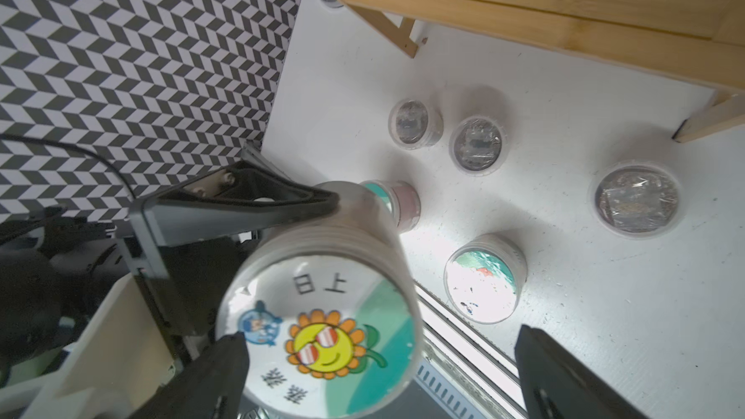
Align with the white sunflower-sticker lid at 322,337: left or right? Left.
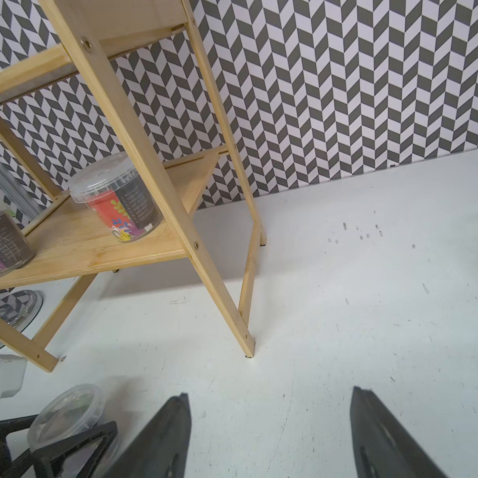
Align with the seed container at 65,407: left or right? Left.
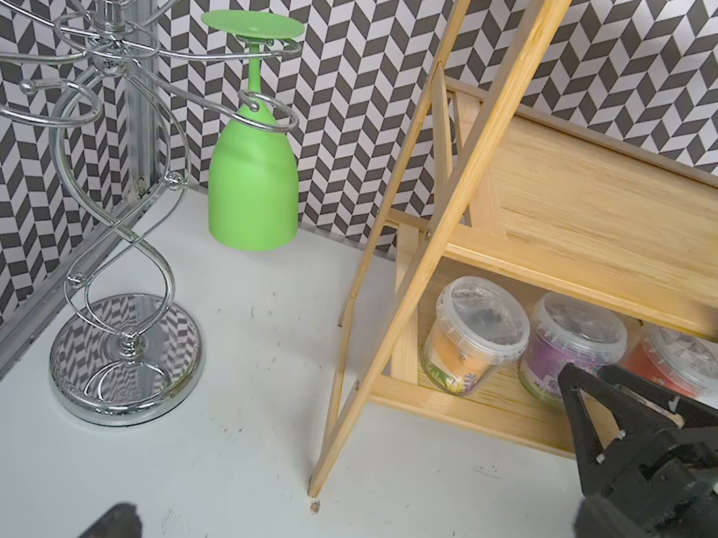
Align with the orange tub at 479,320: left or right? Right.
